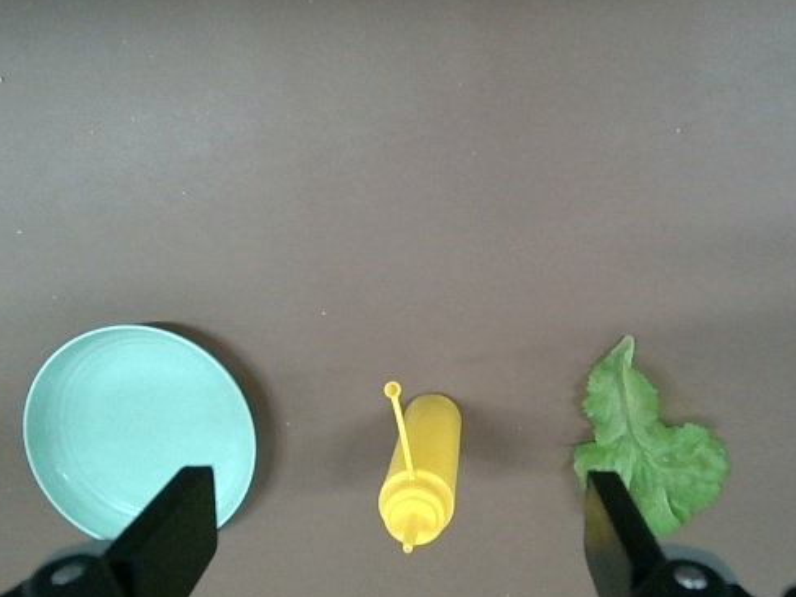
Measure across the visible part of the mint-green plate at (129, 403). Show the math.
Physical span ≈ 19.5 cm
Edges: (24, 442), (249, 416)
Span in pixels = √((249 − 24)² + (442 − 416)²) = 226 px
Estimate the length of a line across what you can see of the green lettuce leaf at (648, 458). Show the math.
Physical span ≈ 13.8 cm
Edges: (587, 388), (694, 511)
Span in pixels = √((694 − 587)² + (511 − 388)²) = 163 px
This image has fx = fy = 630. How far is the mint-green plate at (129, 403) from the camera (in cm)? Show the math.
Depth = focal length × physical span / span in pixels = 630 × 19.5 / 226 = 54.4 cm
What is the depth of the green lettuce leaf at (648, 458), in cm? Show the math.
Depth = focal length × physical span / span in pixels = 630 × 13.8 / 163 = 53.3 cm
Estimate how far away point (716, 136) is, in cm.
48.4
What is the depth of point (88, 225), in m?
0.523
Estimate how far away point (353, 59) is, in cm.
49.1
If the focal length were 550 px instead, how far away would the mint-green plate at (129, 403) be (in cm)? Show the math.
Depth = focal length × physical span / span in pixels = 550 × 19.5 / 226 = 47.5 cm
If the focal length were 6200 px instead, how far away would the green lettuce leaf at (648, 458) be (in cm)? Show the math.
Depth = focal length × physical span / span in pixels = 6200 × 13.8 / 163 = 524.9 cm
